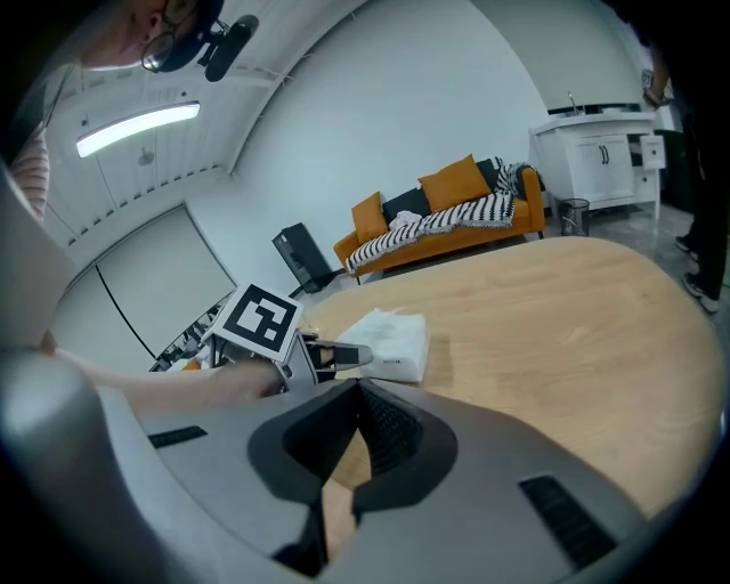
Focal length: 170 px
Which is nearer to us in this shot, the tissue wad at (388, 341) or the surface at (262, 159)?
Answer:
tissue wad at (388, 341)
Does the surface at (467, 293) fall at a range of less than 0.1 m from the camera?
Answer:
No
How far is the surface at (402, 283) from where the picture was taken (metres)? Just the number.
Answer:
0.481
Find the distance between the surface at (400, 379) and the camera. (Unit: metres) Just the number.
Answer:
0.227
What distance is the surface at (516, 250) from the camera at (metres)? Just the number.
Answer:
0.322
